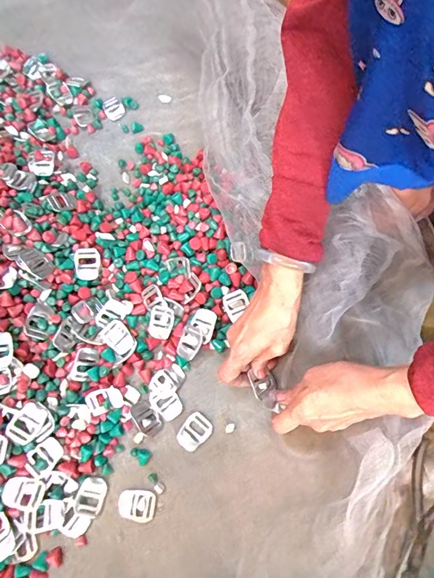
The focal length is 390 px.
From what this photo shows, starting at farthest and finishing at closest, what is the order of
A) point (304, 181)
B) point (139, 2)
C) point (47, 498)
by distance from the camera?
point (139, 2) > point (47, 498) > point (304, 181)

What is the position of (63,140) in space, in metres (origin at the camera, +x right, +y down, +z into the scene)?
(-0.219, -0.212, 0.563)

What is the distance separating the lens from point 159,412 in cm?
45.3

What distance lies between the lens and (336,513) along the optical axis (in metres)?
0.366

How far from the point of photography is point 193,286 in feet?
1.572

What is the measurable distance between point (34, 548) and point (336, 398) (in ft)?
1.158

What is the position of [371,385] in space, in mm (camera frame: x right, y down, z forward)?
(133, 84, 341)

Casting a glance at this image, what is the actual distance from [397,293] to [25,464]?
43.6 cm

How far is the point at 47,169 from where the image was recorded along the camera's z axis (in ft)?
1.749

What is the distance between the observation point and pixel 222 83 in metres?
0.461

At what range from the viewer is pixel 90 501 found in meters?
0.429

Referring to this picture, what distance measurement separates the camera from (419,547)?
0.400m

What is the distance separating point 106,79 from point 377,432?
0.594m

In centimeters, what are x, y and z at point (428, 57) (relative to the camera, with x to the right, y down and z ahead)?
(9.8, -10.7, 18.2)

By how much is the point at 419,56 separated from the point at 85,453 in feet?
1.473

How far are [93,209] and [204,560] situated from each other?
0.431 m

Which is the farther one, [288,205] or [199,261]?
[199,261]

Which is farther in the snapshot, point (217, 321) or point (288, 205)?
point (217, 321)

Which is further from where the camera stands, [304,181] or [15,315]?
[15,315]

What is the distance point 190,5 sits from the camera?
51.7cm

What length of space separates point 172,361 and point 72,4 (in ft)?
1.880

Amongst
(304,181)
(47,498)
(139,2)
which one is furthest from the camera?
(139,2)

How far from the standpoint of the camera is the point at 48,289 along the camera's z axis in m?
0.474
